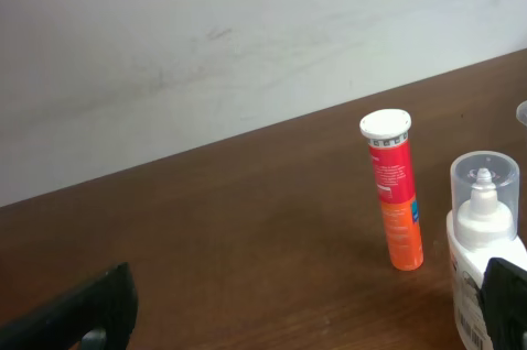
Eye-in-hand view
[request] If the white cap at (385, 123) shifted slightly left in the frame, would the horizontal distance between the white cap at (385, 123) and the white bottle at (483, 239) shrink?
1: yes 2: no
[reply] 2
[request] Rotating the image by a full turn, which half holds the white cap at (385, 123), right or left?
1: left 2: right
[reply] 2
